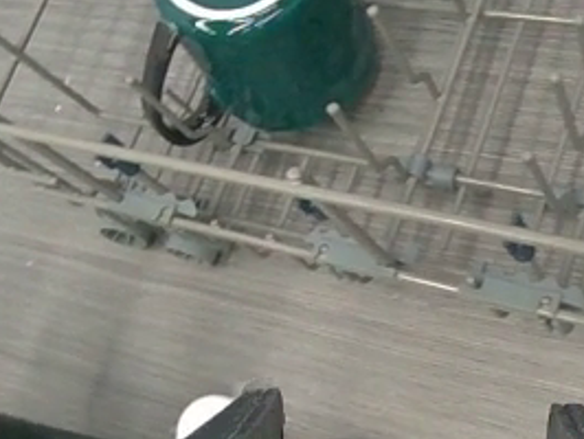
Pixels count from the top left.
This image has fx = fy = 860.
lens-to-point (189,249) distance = 45.9 cm.
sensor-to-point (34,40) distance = 61.1 cm.
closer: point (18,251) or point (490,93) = Point (490,93).
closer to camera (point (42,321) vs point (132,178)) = Point (132,178).
